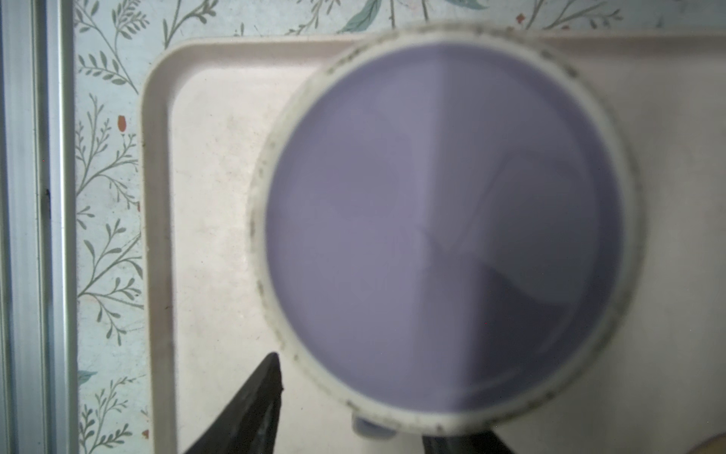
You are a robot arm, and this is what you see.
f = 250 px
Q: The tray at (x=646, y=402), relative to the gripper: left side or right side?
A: Right for the tray at (x=646, y=402).
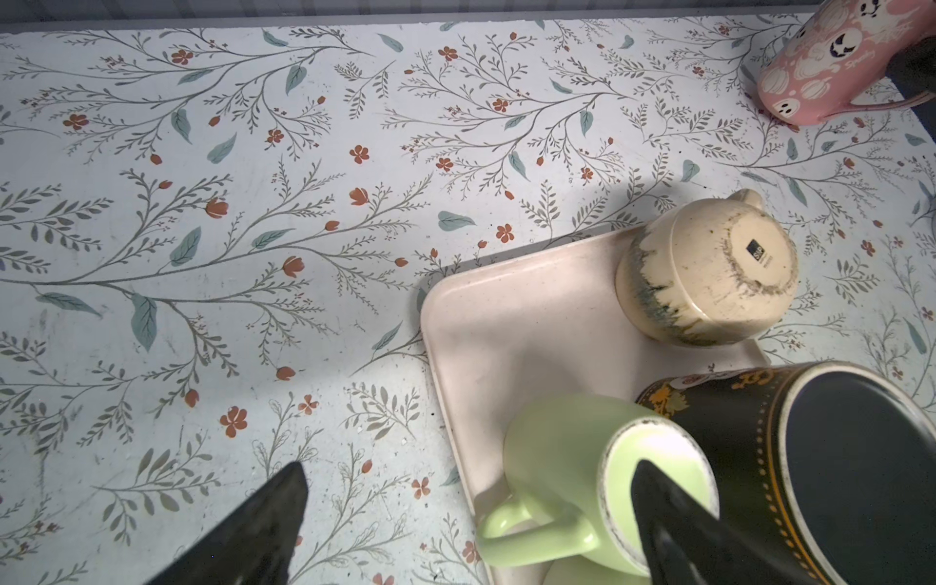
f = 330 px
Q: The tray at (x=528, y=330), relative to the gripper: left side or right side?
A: Right for the tray at (x=528, y=330).
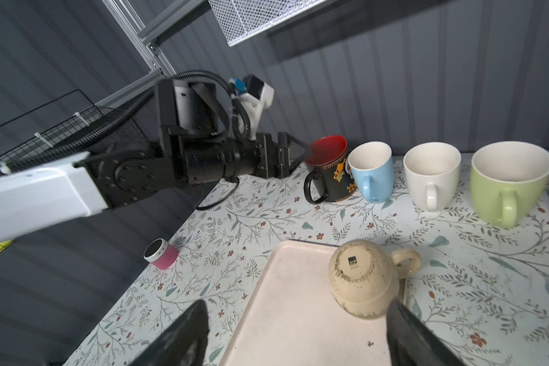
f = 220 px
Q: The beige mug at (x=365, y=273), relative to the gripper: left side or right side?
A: Right for the beige mug at (x=365, y=273).
